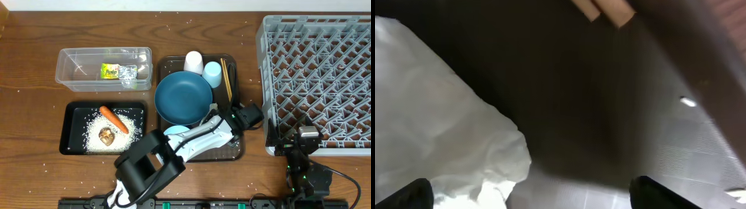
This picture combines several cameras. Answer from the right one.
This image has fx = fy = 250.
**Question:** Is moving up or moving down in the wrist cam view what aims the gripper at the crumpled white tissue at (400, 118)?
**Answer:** up

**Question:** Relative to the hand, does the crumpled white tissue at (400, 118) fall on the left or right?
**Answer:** left

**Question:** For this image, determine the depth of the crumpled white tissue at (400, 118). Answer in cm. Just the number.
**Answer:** 8.5

